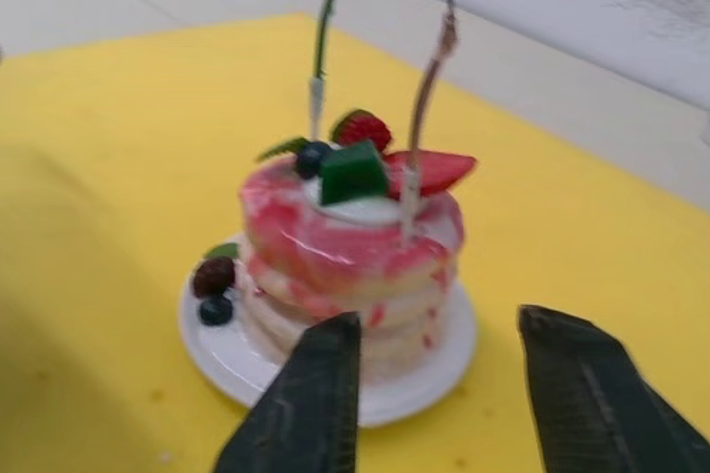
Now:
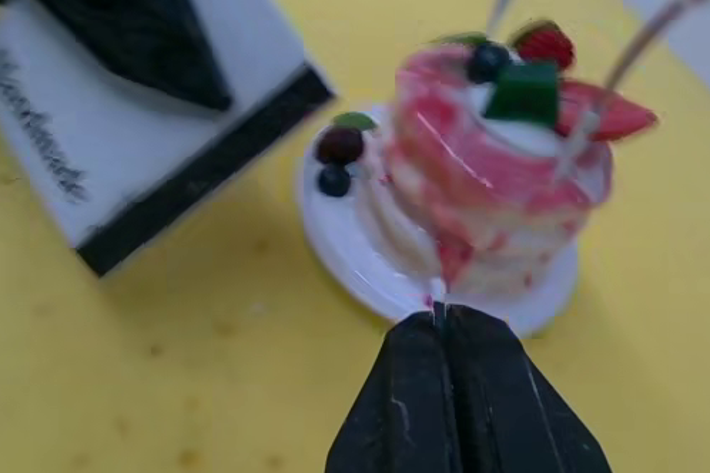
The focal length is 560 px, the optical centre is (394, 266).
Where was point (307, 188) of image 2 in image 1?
[190, 326]
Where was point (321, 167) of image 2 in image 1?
[199, 302]
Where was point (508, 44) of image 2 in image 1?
[328, 139]
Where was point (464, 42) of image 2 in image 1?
[288, 149]
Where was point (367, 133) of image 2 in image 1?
[235, 257]
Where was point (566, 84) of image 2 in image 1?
[389, 156]
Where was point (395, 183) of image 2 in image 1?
[266, 291]
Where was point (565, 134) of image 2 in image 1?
[397, 197]
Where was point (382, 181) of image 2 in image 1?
[257, 294]
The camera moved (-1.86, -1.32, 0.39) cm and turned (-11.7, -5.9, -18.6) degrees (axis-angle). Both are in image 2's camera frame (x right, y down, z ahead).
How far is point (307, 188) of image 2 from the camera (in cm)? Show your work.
In image 1: (190, 326)
Lens distortion: small
Corrected for the turn = (190, 326) rotated by (11.7, 5.9, 18.6) degrees = (261, 155)
Shift in x = 261 - 307 = -46 px
Pixels from centre = 261 - 394 = -133 px
Depth = (focal length × move right - pixels from centre × move ahead) / shift = (560 × (-1.86) - (-133) × 0.39) / (-46) = (-1041.6 - (-51.87)) / (-46) = -989.73 / (-46) = 21.5 cm
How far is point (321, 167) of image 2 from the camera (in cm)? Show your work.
In image 1: (199, 302)
Lens distortion: small
Corrected for the turn = (199, 302) rotated by (11.7, 5.9, 18.6) degrees = (275, 135)
Shift in x = 275 - 321 = -46 px
Pixels from centre = 275 - 394 = -119 px
Depth = (focal length × move right - pixels from centre × move ahead) / shift = (560 × (-1.86) - (-119) × 0.39) / (-46) = (-1041.6 - (-46.41)) / (-46) = -995.19 / (-46) = 21.6 cm
